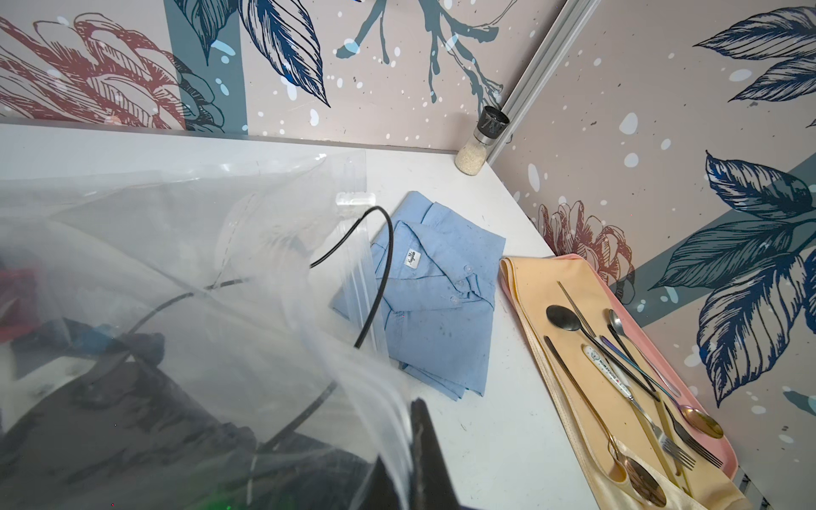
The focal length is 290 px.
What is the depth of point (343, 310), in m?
0.355
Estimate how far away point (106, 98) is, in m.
0.391
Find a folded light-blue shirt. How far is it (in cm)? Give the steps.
Location: (437, 301)
Opposite edges: (385, 288), (494, 303)
Size in the image = √((494 - 385)² + (303 - 288)²) = 110 px
Real size ≈ 16.5 cm
Distance from the camera = focal length · real size / size in the image = 290 · 16.5 / 110 = 43.5 cm
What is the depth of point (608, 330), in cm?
52.1
